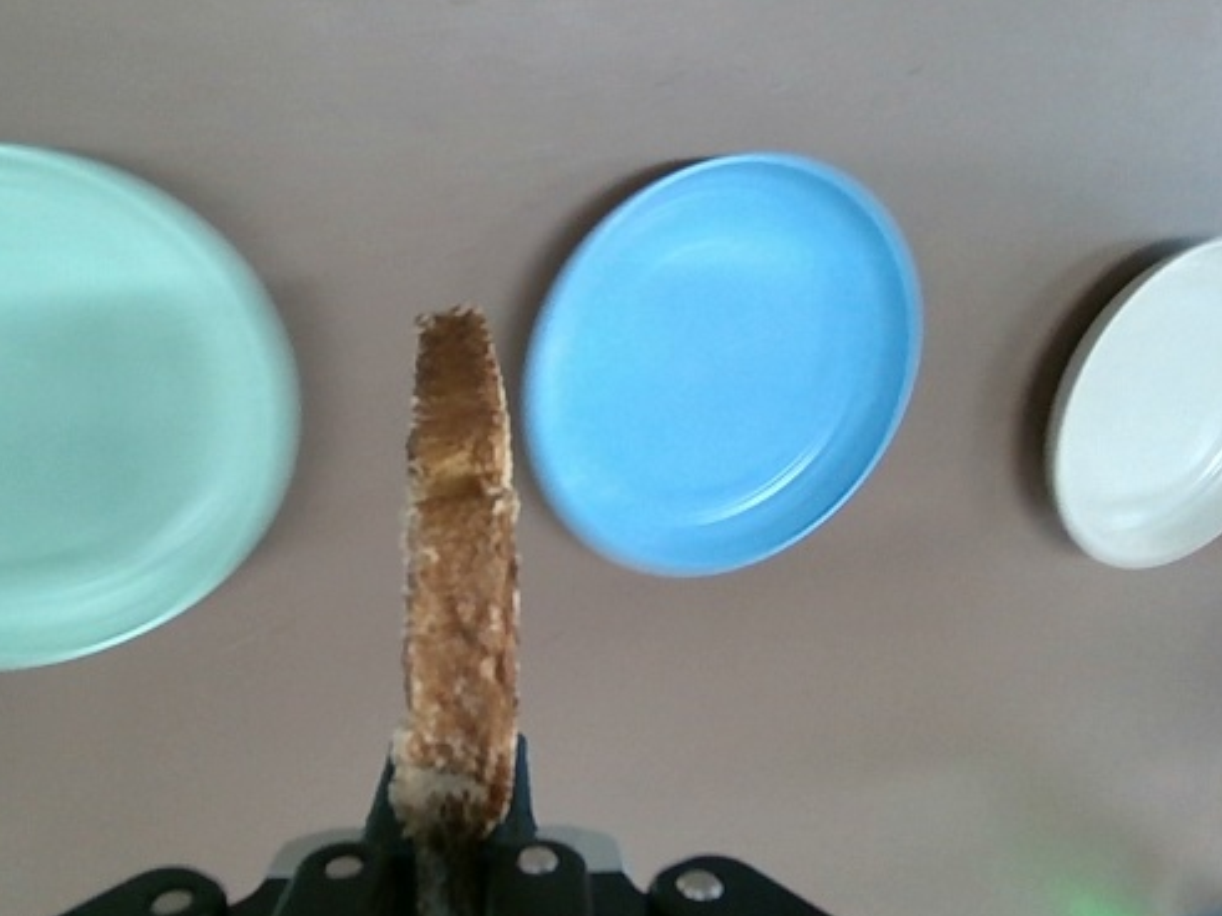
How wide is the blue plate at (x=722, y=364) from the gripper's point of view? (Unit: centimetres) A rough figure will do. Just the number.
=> 20
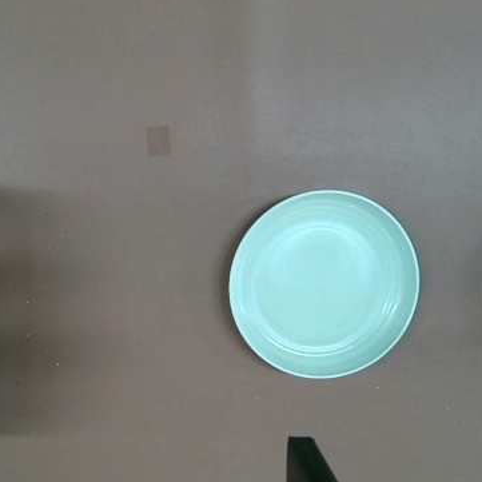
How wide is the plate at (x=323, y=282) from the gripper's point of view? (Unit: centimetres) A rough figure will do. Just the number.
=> 20
